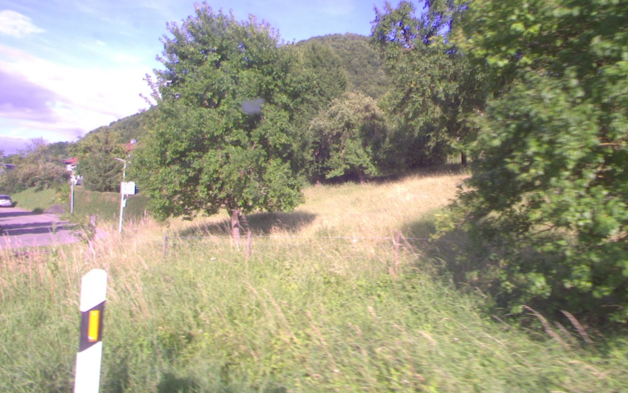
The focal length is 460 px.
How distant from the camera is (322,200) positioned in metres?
33.7

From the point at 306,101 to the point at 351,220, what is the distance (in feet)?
22.0

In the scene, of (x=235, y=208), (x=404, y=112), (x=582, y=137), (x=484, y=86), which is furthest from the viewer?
(x=404, y=112)

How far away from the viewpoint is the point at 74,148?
67.6 meters

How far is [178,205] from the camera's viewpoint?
662 inches

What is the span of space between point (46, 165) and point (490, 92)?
2881 inches

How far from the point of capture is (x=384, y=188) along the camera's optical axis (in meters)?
31.9

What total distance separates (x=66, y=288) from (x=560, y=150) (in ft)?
21.5

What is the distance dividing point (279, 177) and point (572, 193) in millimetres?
11677

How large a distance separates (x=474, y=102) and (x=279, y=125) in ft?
53.5

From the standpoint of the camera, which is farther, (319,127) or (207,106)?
(319,127)

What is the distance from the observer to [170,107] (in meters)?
14.5

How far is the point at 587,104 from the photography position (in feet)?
12.1

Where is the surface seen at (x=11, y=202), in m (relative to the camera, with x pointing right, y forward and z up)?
(-39.01, 65.17, -0.76)

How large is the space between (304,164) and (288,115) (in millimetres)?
3134

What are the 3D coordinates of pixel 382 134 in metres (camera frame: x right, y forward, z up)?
(5.59, 37.04, 4.83)

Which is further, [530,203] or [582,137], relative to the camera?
[530,203]

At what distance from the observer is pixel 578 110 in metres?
3.55

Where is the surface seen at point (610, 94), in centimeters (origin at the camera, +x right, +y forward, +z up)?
(233, 343, 77)

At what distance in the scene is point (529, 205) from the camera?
5.86 m

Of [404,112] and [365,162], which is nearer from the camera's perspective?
[404,112]

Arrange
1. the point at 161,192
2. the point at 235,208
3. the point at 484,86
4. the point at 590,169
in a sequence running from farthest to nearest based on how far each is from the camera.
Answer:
1. the point at 235,208
2. the point at 161,192
3. the point at 484,86
4. the point at 590,169

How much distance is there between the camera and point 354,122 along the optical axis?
36200 millimetres
